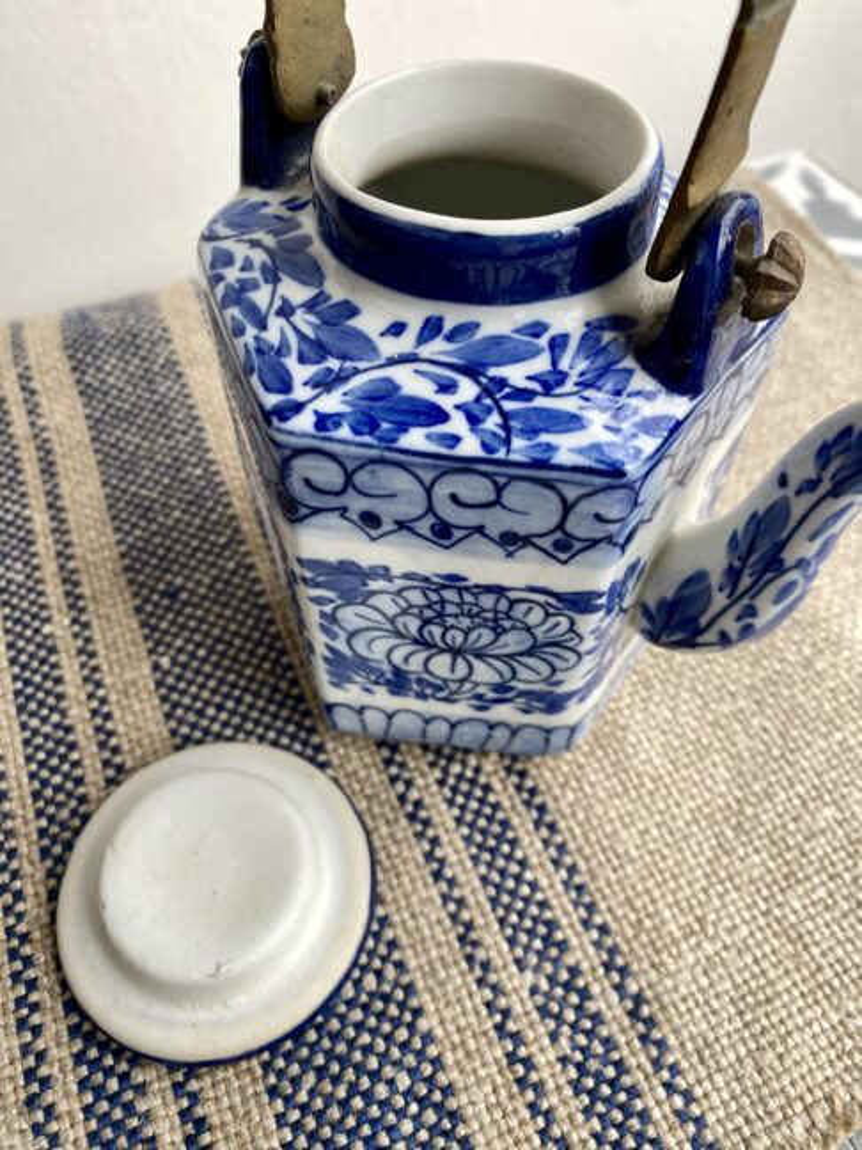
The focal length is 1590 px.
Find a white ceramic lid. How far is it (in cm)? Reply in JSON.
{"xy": [213, 904], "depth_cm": 31.3}
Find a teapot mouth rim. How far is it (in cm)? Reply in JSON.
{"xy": [478, 73], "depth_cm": 30.0}
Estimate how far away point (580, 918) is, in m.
0.33
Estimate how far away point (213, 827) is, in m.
0.32
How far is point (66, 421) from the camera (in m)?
0.43
